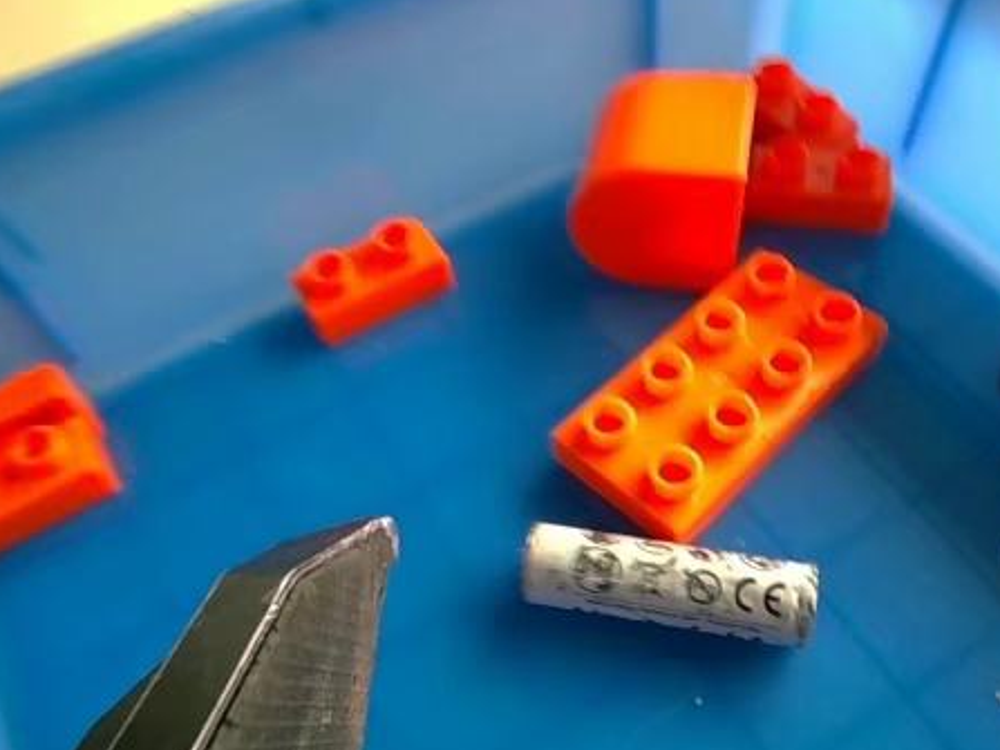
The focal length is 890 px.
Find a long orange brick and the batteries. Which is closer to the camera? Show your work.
Long orange brick: pixel (717, 395), depth ≈ 17.7 cm
Batteries: pixel (672, 585), depth ≈ 15.2 cm
Depths: 15.2 < 17.7
Closer: batteries
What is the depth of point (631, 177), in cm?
18.2
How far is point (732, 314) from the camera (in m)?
0.184
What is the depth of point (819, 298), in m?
0.183
